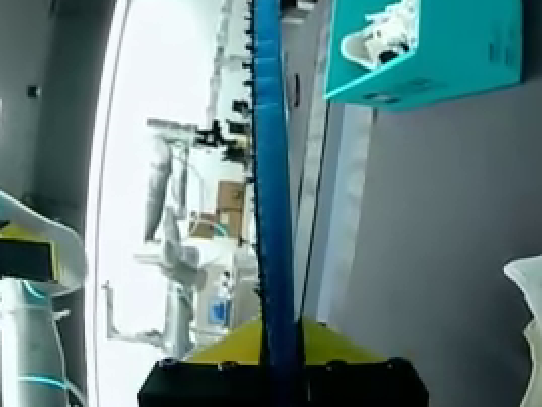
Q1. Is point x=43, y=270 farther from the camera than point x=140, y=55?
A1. No.

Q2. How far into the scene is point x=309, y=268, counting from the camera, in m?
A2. It's about 1.36 meters away.

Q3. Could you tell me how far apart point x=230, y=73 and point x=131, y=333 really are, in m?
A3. About 2.77 meters, straight-line.

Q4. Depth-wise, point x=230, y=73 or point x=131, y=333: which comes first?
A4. It's point x=131, y=333.

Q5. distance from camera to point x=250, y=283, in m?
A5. Roughly 4.59 meters from the viewpoint.

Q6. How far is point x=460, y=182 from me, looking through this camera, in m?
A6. 0.52 meters or so.

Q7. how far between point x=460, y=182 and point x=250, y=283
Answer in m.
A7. About 4.20 meters, straight-line.

